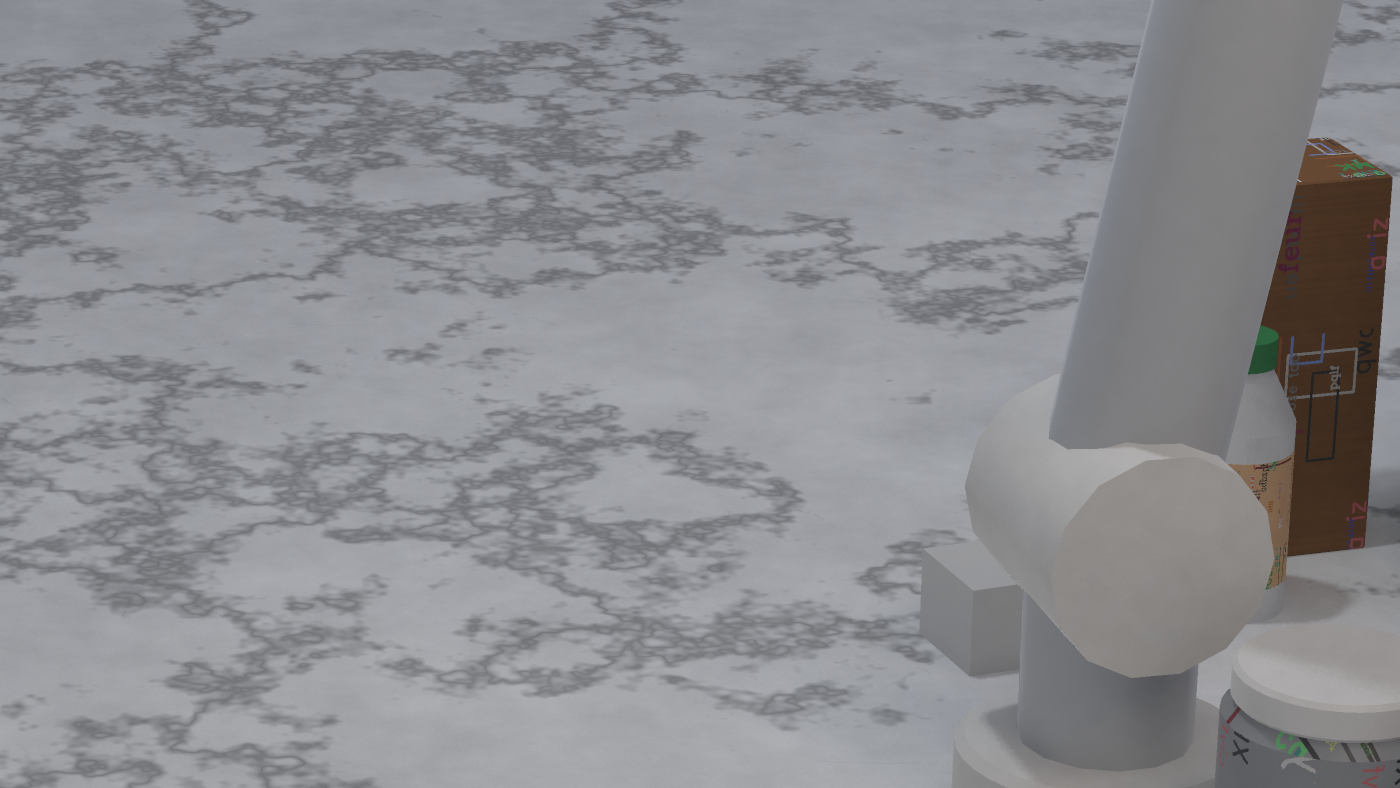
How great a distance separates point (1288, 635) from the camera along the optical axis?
1.693 m

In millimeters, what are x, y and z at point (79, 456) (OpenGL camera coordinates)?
(-294, -30, -2145)

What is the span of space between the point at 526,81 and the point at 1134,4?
44.3 cm

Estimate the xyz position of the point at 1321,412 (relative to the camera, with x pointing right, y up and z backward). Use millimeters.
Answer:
(279, -8, -2036)

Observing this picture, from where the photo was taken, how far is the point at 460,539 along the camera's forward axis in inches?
80.93

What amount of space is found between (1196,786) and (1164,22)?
295mm

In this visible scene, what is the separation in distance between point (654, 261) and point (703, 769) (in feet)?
2.136

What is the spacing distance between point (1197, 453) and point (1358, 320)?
0.344m

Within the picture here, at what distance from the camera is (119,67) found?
2772 millimetres

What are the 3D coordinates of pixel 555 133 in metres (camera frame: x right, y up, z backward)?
(-0.085, 0.153, -2.659)

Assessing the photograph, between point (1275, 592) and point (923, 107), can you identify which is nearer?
point (1275, 592)

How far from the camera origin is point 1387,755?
5.374 ft

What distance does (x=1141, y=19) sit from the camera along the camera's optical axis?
292.7 cm

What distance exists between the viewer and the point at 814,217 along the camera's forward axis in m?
2.518

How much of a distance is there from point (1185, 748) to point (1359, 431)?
32.3cm

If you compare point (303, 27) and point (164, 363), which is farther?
point (303, 27)

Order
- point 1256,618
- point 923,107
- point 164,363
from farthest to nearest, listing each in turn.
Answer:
point 923,107 > point 164,363 > point 1256,618

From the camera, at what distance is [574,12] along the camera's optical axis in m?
2.914

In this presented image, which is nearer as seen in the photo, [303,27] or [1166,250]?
[1166,250]

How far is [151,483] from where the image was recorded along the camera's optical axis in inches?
83.21

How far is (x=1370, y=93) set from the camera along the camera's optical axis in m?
2.775

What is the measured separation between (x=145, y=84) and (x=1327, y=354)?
37.62 inches

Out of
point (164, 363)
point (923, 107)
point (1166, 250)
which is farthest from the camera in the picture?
point (923, 107)
